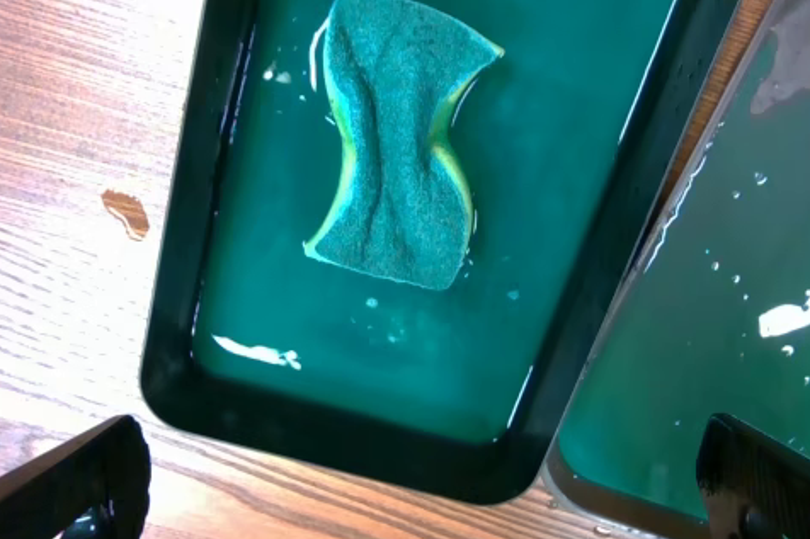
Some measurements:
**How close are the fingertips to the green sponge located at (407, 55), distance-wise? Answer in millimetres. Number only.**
158

